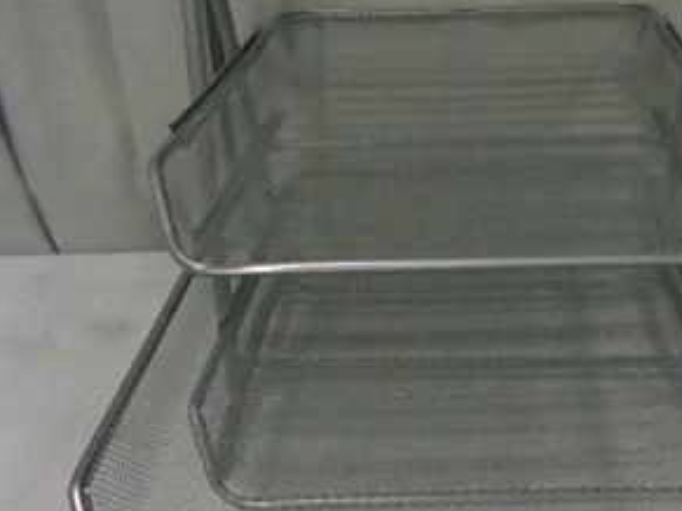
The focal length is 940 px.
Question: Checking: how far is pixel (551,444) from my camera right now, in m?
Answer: 0.518 m from the camera.

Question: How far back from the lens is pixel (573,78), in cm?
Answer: The camera is 67.2 cm from pixel (573,78).

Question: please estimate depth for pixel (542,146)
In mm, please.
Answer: About 673 mm from the camera.

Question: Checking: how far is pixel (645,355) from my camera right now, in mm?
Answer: Maybe 585 mm.

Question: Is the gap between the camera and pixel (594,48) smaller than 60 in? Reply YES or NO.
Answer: YES

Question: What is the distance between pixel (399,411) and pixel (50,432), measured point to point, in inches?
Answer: That's roughly 8.3 in.

